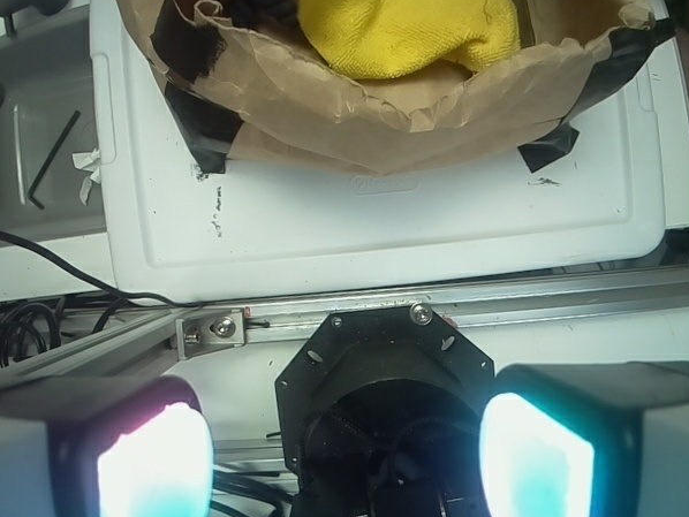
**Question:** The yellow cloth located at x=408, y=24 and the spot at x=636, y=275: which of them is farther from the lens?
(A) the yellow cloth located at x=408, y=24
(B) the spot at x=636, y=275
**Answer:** B

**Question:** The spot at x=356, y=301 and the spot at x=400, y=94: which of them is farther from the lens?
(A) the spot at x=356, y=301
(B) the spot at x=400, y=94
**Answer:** A

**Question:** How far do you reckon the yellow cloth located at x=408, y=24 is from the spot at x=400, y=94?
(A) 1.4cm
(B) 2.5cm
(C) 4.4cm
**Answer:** C

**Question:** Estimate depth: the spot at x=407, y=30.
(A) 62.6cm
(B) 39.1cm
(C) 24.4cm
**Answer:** C

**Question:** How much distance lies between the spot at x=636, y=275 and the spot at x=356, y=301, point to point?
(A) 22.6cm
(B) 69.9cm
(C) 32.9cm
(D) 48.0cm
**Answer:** A

